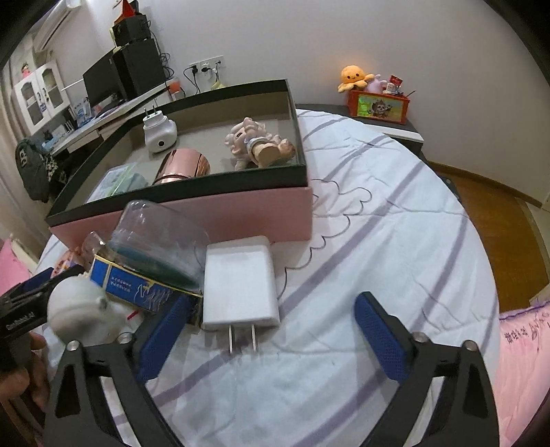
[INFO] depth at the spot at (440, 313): 9.3 cm.
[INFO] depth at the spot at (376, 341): 7.9 cm.
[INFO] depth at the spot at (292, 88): 105.3 cm.
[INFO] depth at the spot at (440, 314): 9.3 cm.
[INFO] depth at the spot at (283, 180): 10.7 cm.
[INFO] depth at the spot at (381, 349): 7.3 cm.
